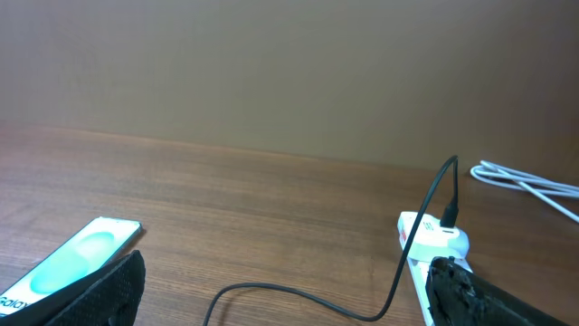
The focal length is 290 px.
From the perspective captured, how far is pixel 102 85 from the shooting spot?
2.084ft

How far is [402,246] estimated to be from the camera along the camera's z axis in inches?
15.29

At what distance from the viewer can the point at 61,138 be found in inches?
25.34

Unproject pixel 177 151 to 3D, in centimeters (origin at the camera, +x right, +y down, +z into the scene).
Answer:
(-22.9, -2.2, 61.6)

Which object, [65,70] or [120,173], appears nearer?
[120,173]

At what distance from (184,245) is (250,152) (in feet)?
1.005

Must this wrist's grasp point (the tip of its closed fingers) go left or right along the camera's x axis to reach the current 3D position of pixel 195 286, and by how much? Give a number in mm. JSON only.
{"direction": "left", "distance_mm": 96}

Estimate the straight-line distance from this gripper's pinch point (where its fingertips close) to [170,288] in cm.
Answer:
26.4

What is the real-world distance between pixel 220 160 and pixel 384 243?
0.350 m

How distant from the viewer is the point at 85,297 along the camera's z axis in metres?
0.068

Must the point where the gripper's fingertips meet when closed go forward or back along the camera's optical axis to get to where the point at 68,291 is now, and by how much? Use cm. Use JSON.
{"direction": "back", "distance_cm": 2.8}

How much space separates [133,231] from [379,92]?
47.9cm

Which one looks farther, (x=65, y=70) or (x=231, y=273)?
(x=65, y=70)

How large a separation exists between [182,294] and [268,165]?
0.323 meters

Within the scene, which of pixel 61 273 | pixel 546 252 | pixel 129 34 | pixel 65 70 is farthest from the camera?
pixel 65 70

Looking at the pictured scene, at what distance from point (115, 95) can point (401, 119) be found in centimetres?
61.2

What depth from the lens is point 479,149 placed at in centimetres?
59.1

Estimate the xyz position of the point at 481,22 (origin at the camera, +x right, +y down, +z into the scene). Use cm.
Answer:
(33.5, -24.0, 49.8)

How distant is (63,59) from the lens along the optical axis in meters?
0.621

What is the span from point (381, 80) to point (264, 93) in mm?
230

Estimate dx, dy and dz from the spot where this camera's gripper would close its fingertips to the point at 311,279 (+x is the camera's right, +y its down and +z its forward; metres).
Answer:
(0.029, 0.098, 0.238)

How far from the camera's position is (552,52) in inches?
19.80

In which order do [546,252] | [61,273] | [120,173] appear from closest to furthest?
1. [61,273]
2. [546,252]
3. [120,173]

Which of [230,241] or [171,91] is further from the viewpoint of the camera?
[171,91]

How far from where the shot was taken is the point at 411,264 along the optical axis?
1.149ft

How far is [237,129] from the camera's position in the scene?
2.097 feet

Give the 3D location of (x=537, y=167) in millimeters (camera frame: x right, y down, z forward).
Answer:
(511, 12, 591)
